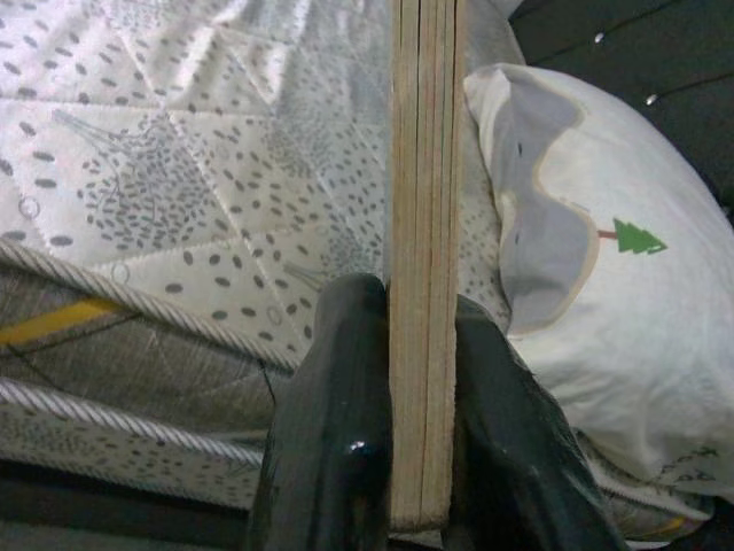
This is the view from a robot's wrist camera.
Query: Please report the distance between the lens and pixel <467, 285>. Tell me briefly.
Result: In camera coordinates, pixel <467, 285> has a depth of 45.9 centimetres.
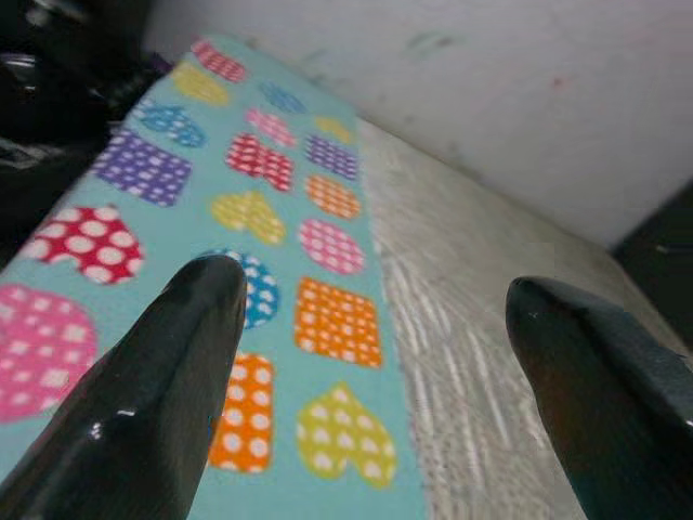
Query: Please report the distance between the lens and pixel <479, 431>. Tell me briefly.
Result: In camera coordinates, pixel <479, 431> has a depth of 63.5 centimetres.
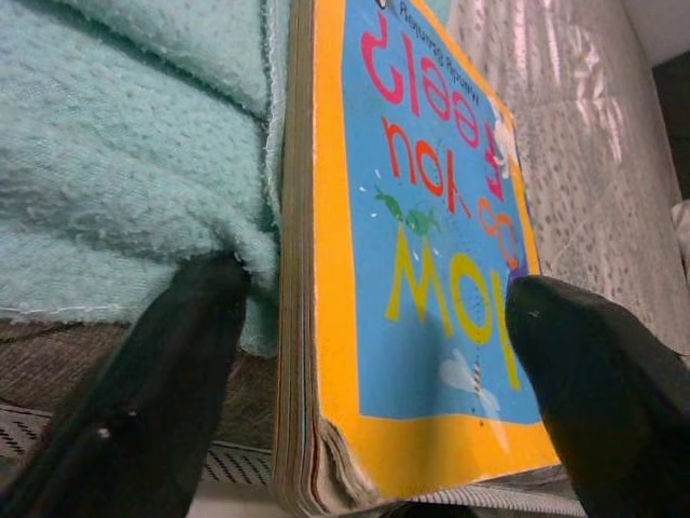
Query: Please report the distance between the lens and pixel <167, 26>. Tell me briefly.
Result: In camera coordinates, pixel <167, 26> has a depth of 8.5 centimetres.
